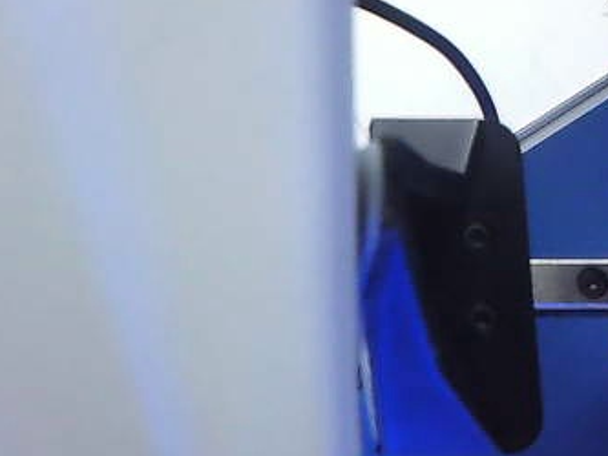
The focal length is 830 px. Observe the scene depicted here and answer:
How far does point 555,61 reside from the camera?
192.2cm

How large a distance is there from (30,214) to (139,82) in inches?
0.57

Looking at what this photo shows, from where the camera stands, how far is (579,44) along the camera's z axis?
1927mm

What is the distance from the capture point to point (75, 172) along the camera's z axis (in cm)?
6.4

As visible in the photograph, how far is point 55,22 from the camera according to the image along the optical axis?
0.061m

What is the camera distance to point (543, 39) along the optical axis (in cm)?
192.7

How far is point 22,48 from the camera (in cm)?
6.2

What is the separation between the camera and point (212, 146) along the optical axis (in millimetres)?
63

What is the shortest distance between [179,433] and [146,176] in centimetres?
2.5

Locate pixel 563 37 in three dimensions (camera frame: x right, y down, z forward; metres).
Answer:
(0.614, -0.451, 1.929)

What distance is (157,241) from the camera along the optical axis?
0.218 feet

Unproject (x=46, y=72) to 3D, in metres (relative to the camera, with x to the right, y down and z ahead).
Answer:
(-0.019, -0.012, 0.062)

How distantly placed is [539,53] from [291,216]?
1.982 meters

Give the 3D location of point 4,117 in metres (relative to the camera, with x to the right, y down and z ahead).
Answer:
(-0.023, -0.008, 0.064)

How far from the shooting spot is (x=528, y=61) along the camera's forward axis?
6.300 feet
